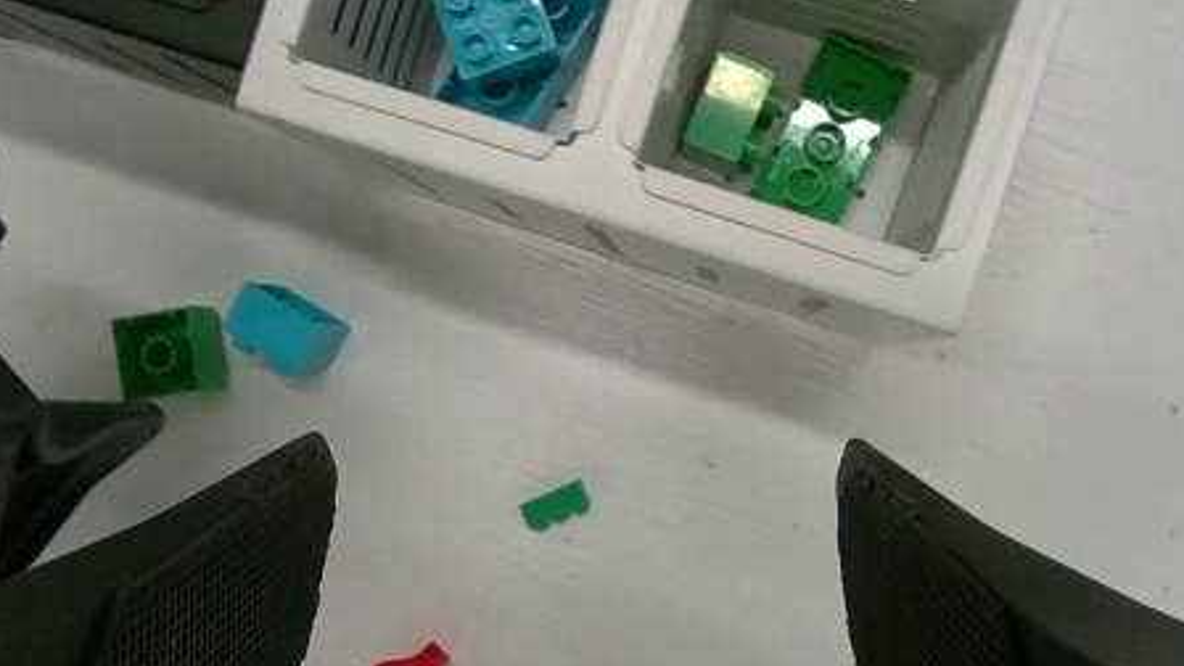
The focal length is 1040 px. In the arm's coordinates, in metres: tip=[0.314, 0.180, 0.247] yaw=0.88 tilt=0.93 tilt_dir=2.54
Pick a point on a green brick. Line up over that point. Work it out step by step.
Green brick: at (167, 352)
Going straight down, the gripper lands at: (679, 420)
Offset right in the image ≈ -0.190 m
Offset up in the image ≈ 0.023 m
Image right, in the arm's axes = (cos(yaw), sin(yaw)) = (cos(0.88), sin(0.88)) = (0.637, 0.771)
Image up, in the arm's axes = (-sin(yaw), cos(yaw)) = (-0.771, 0.637)
Move = offset right × image right + offset up × image up = -0.190 × (0.637, 0.771) + 0.023 × (-0.771, 0.637) = (-0.139, -0.132) m
New position = tip + move = (0.314, 0.180) + (-0.139, -0.132) = (0.175, 0.048) m
Length of the move = √((-0.139)² + (-0.132)²) = 0.192 m
Lined up before moving (within 0.02 m)? 0.192 ≥ 0.02, so no
